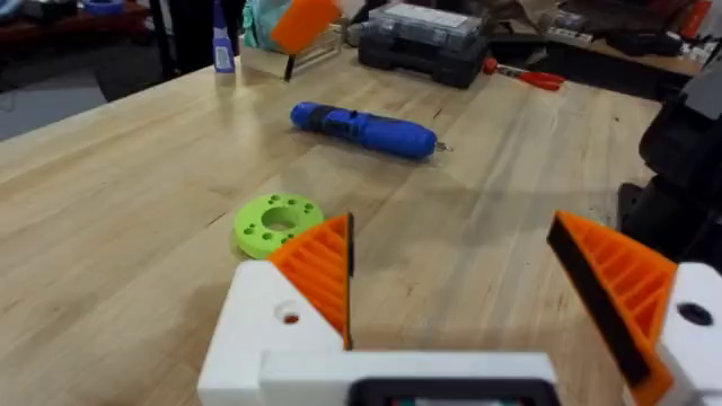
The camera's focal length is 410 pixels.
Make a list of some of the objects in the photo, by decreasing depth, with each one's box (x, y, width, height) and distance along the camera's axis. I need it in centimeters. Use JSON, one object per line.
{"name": "red pliers", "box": [483, 58, 82, 33], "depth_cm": 82.8}
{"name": "blue electric screwdriver", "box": [291, 102, 156, 57], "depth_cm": 53.7}
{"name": "green plastic ring", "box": [235, 194, 89, 65], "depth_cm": 42.0}

